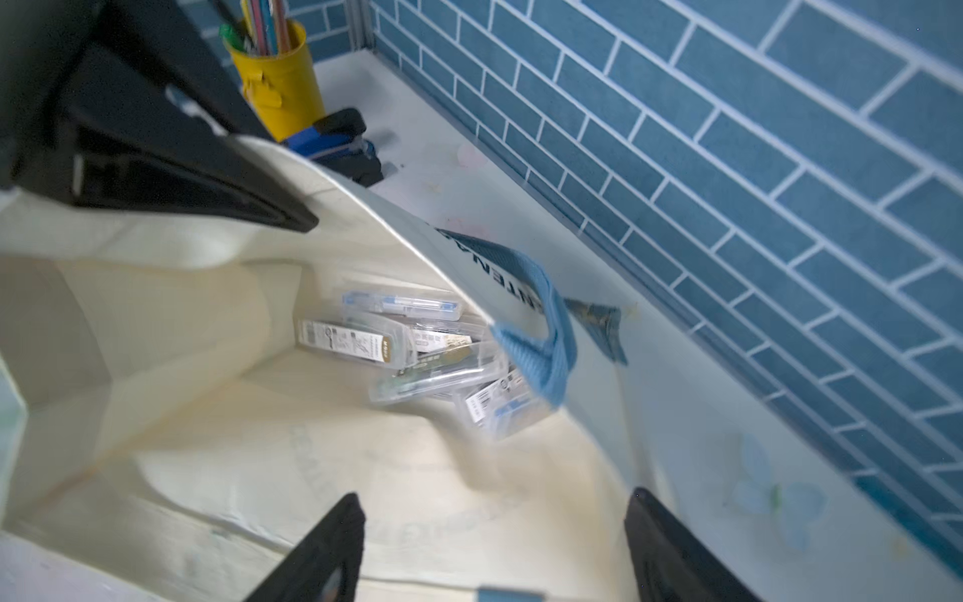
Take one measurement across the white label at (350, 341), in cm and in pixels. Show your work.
True size: about 8.8 cm
Edge pixels: (301, 331), (391, 350)
Size in the image = sqrt((391 - 301)^2 + (350 - 331)^2) = 92 px
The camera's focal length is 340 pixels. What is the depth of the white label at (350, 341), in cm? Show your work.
Distance from the camera = focal length * true size / size in the image = 340 * 8.8 / 92 = 32.5 cm
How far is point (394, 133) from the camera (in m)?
0.562
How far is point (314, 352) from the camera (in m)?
0.330
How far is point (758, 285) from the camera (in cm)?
40.1
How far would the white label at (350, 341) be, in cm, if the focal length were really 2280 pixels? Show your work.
Distance from the camera = focal length * true size / size in the image = 2280 * 8.8 / 92 = 218.1 cm
